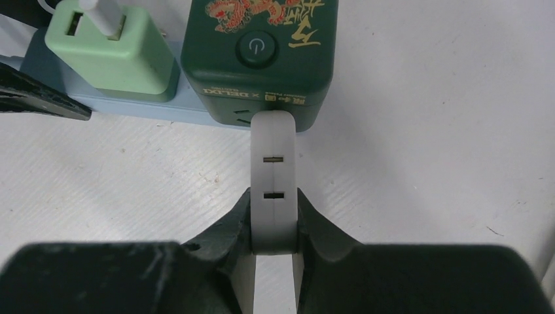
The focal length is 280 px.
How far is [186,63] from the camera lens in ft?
0.33

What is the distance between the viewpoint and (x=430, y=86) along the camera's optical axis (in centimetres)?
18.3

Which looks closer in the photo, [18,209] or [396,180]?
[396,180]

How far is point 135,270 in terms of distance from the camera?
0.03 meters

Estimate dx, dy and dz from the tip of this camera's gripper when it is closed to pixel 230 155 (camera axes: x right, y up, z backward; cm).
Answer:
(-3.0, 1.9, -4.8)

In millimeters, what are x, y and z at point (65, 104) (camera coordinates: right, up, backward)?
(-121, 30, -161)

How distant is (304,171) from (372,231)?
6.5 cm

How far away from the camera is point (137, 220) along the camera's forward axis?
0.21 metres

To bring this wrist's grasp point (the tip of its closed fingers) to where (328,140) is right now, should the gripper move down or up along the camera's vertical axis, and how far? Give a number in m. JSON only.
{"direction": "up", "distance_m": 0.029}

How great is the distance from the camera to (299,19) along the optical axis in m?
0.10

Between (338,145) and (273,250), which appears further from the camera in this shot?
(338,145)

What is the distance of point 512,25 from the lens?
175 mm

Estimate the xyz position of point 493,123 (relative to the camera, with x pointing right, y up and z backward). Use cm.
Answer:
(14.5, 2.2, -18.3)

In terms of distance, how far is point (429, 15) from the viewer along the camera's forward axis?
17.7cm

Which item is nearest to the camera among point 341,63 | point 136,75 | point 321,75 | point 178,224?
point 321,75

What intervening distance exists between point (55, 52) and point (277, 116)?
9.3 cm

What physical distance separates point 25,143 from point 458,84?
0.31 metres

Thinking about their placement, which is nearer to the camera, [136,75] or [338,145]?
[136,75]

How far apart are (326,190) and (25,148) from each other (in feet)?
0.73

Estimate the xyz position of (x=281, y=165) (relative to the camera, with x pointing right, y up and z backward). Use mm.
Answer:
(2, -4, -110)

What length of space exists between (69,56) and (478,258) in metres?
0.15

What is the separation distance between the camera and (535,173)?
0.608 ft

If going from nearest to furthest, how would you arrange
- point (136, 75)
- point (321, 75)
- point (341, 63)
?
1. point (321, 75)
2. point (136, 75)
3. point (341, 63)

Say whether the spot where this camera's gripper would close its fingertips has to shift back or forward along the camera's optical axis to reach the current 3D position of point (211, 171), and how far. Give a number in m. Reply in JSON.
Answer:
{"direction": "forward", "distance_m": 0.050}

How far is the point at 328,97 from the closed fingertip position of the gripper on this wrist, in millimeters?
78

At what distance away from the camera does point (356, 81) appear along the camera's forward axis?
18.5 centimetres

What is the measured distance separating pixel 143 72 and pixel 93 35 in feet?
0.07
